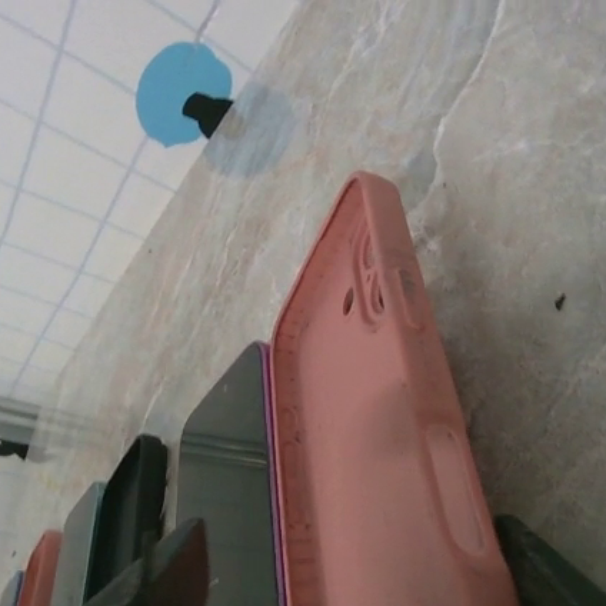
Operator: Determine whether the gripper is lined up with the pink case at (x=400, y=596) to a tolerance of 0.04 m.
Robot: yes
